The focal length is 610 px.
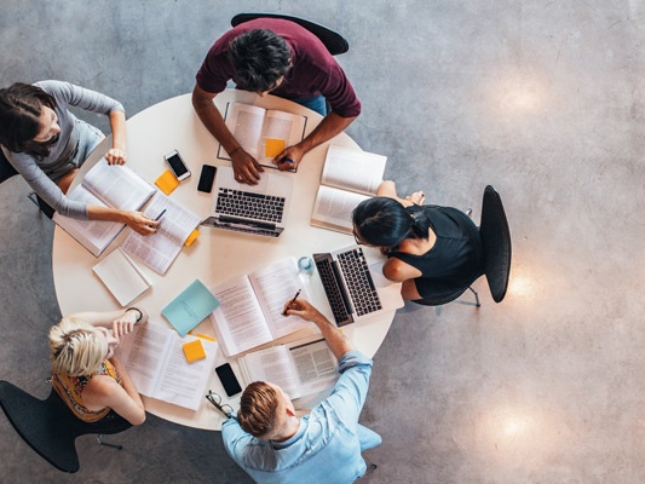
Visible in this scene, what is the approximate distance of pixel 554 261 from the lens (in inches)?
131

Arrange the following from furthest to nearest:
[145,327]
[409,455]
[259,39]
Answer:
1. [409,455]
2. [145,327]
3. [259,39]

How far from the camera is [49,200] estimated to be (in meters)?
2.53

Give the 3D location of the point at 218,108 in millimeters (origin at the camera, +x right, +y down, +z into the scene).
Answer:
(-423, -547, 2547)

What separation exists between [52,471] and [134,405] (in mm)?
1268

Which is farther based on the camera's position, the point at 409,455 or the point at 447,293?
the point at 409,455

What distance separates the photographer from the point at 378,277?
246 centimetres

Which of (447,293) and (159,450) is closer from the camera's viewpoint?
(447,293)

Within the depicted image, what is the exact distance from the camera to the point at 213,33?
347 centimetres

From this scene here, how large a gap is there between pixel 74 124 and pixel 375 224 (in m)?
1.47

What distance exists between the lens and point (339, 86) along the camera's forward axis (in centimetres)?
243

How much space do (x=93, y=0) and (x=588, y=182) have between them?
292cm

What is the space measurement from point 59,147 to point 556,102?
100 inches

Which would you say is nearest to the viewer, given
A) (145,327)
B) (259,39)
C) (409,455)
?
(259,39)

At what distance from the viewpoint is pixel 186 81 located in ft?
11.4

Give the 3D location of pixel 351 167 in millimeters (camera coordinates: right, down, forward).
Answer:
(121, -306, 2521)

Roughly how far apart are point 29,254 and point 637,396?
3.40m

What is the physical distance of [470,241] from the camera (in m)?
2.46

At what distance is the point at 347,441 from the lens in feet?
7.58

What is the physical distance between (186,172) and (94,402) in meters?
0.96

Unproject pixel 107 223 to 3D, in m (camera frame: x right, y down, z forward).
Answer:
(-0.86, -0.08, 2.52)

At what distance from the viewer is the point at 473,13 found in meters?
3.41

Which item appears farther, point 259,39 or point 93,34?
point 93,34
